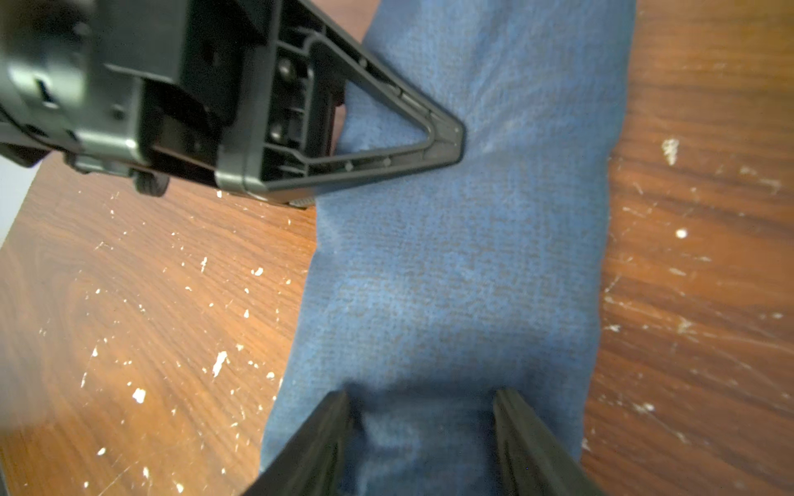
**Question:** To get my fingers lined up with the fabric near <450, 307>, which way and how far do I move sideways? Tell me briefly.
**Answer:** Something like 1.7 cm to the right.

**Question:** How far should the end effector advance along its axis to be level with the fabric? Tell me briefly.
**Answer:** 1.4 cm forward.

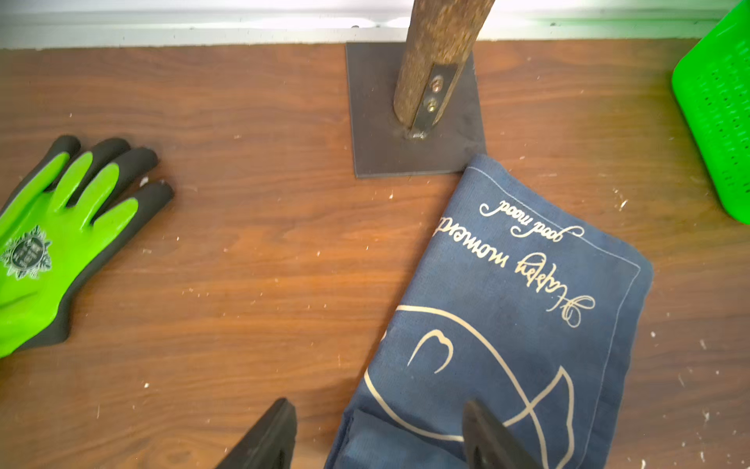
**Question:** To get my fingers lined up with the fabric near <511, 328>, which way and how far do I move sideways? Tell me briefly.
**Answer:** Something like 13.1 cm to the right.

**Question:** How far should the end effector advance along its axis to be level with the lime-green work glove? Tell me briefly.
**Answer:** 14.3 cm forward.

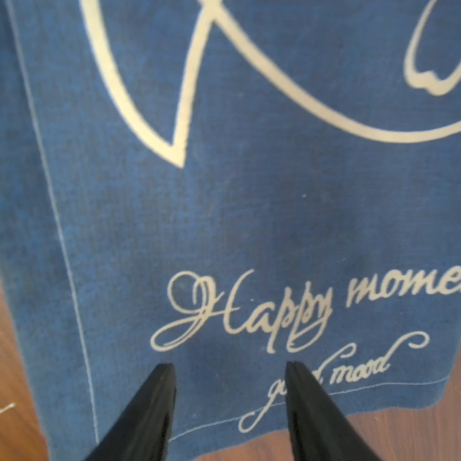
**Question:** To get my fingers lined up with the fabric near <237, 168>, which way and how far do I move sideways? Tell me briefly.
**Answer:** Something like 1.0 cm to the right.

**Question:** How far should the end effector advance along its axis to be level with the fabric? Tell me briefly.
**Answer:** 4.0 cm forward.

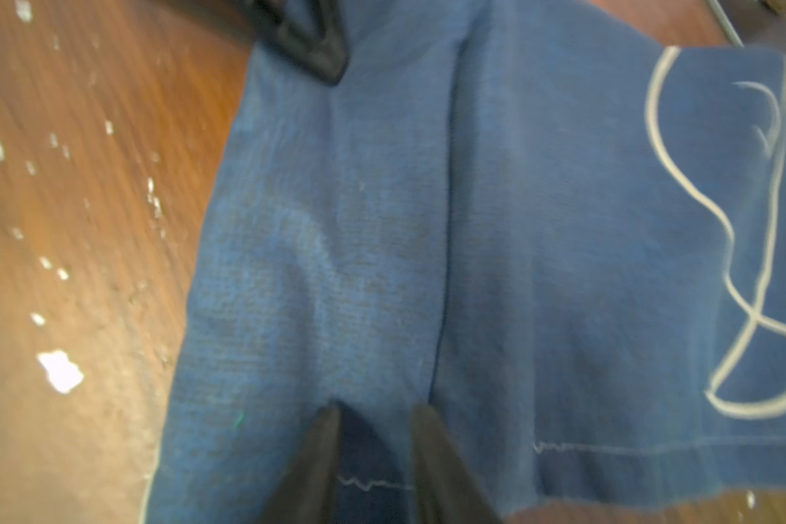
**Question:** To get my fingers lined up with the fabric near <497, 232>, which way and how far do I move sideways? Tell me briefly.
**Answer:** Something like 5.5 cm to the right.

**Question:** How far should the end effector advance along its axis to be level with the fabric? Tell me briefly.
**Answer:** 4.7 cm forward.

